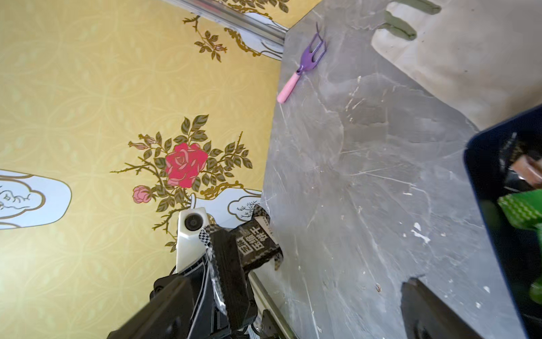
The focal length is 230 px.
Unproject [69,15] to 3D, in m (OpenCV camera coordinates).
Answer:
(-0.484, -0.349, 0.581)

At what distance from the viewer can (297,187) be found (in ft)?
1.696

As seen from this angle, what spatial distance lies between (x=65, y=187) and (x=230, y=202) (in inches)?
16.02

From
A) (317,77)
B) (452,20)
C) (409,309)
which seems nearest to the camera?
(409,309)

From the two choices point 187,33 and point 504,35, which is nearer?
point 504,35

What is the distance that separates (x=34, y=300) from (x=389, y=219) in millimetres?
807

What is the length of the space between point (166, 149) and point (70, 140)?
8.18 inches

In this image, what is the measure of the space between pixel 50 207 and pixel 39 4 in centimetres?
44.0

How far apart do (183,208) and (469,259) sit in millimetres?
674

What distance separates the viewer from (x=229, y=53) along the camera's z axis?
2.394 ft

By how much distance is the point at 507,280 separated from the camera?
0.497 ft

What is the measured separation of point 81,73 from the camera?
23.53 inches

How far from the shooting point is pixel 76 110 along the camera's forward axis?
60.0cm

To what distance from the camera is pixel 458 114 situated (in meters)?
0.235

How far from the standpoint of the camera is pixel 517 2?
194mm

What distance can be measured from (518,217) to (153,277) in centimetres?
79.0

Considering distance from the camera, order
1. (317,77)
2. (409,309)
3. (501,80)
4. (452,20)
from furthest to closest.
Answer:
(317,77) → (452,20) → (501,80) → (409,309)

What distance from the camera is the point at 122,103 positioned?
2.083 feet

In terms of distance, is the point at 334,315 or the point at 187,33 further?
the point at 187,33

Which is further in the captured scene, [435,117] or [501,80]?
[435,117]

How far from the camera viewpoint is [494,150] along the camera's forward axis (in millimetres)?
189

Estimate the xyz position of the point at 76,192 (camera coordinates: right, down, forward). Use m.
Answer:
(-0.479, 0.051, 0.612)

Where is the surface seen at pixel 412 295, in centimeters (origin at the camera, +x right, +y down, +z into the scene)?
(4.8, 4.0, 7.5)
